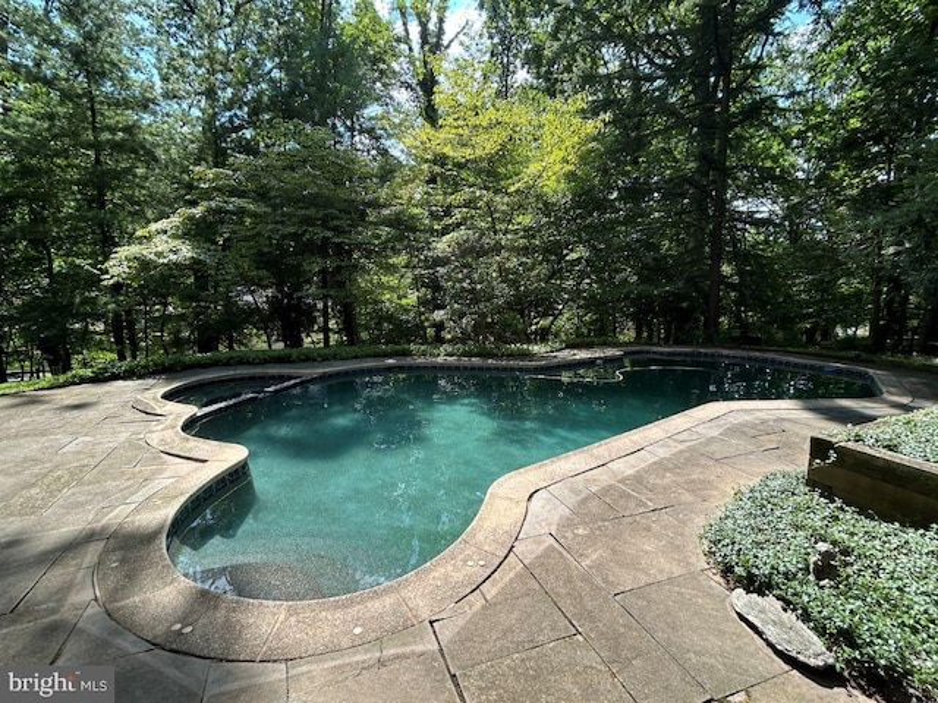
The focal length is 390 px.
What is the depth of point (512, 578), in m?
2.170
